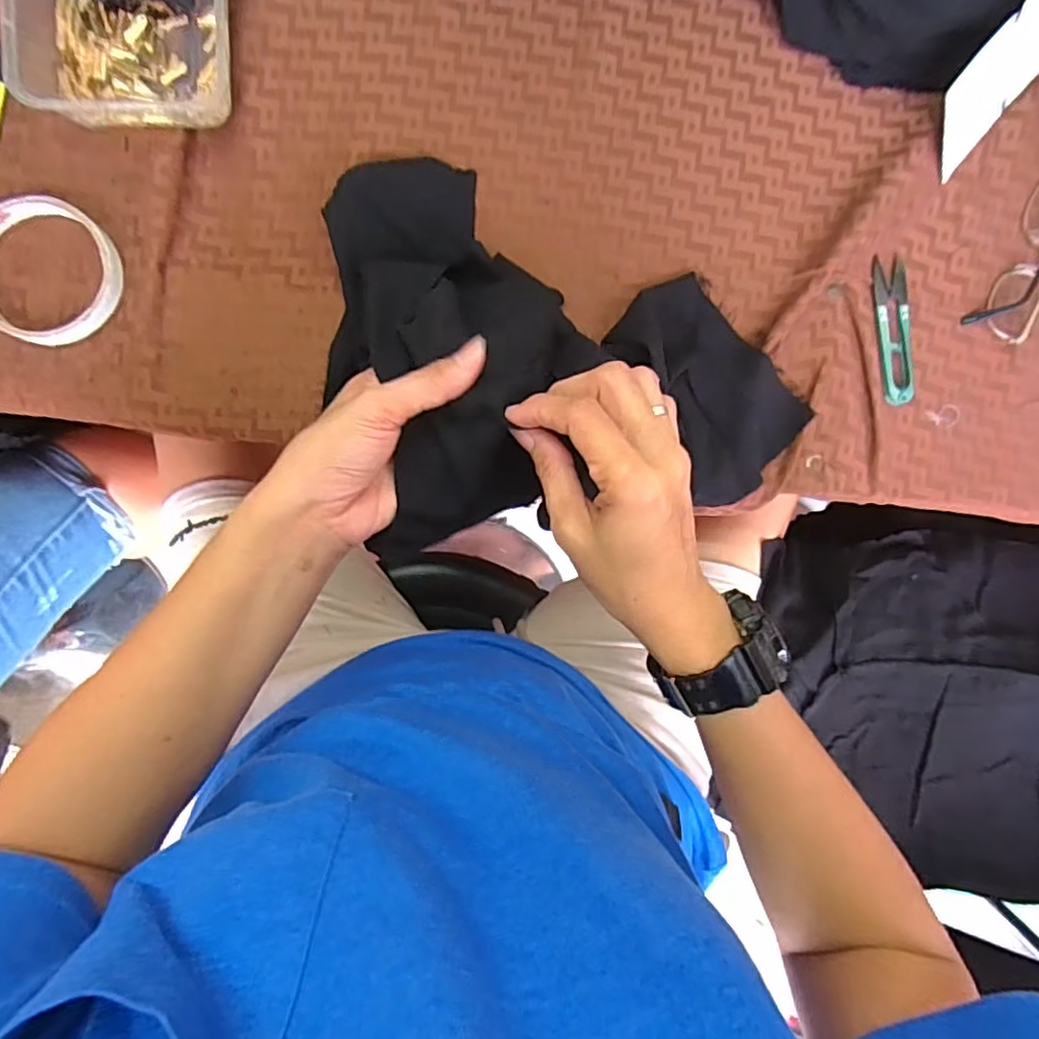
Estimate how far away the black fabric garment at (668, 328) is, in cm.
36.1
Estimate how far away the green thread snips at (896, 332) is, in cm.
42.0
